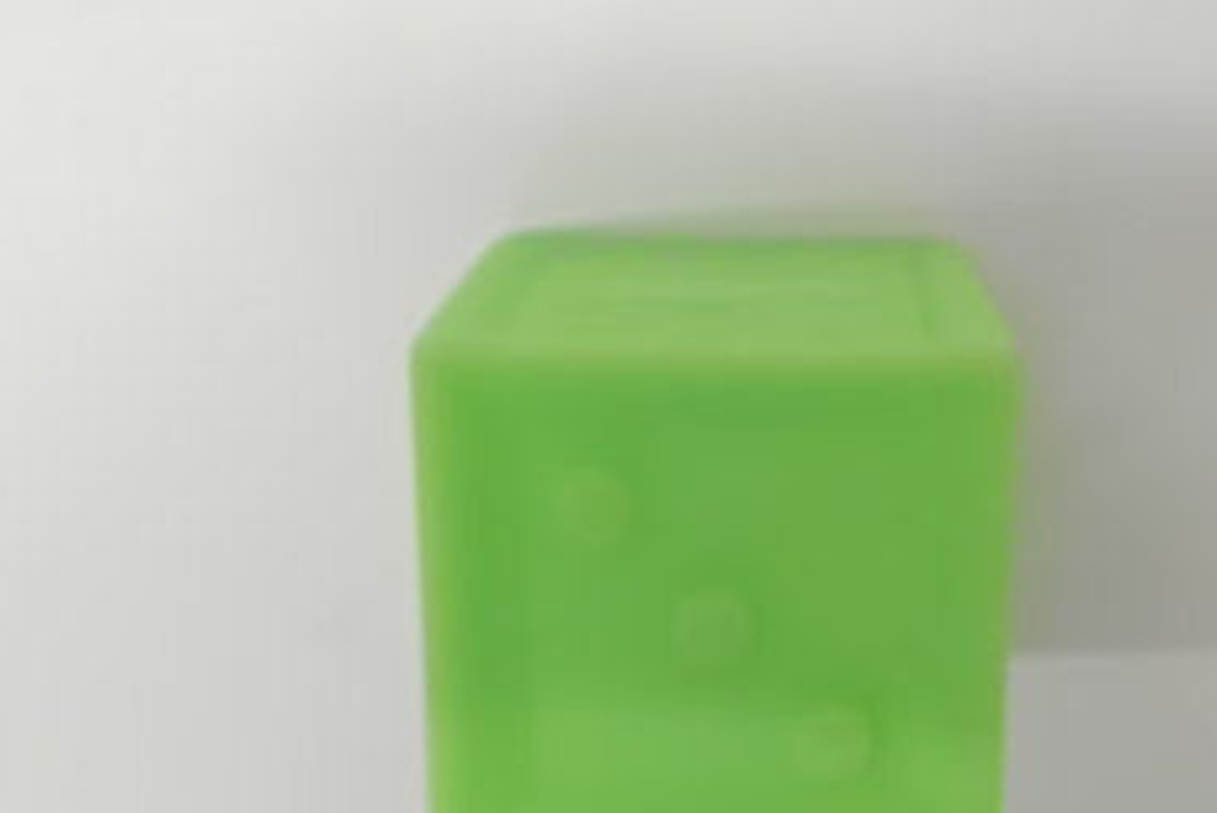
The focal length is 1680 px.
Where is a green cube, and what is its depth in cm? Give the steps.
Position in the image: (717, 462)
Edges: (422, 557), (1005, 567)
Size in the image = √((1005 − 422)² + (567 − 557)²) = 583 px
Real size ≈ 5.2 cm
Depth = focal length × real size ÷ size in the image = 1680 × 5.2 ÷ 583 = 15.0 cm
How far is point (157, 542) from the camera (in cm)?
20.6
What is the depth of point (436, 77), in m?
0.191
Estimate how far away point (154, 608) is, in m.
0.208
